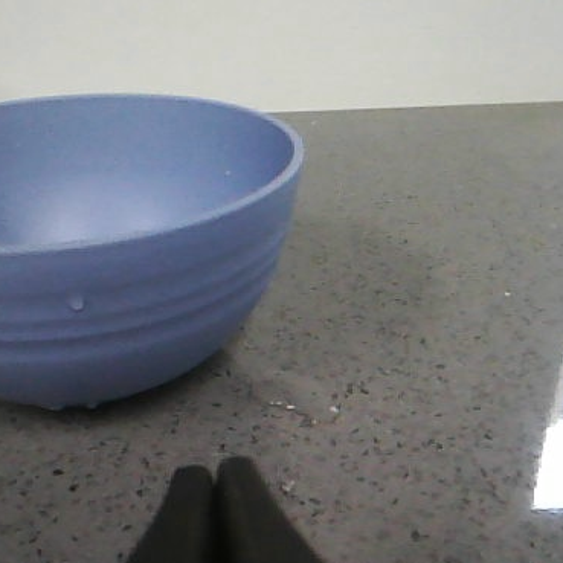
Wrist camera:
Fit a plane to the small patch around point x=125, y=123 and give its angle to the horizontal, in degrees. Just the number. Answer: 78
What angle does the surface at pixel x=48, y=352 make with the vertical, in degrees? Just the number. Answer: 17
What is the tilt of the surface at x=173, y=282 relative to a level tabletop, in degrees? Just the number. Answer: 77
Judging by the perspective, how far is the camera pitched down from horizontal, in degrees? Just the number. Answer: 27
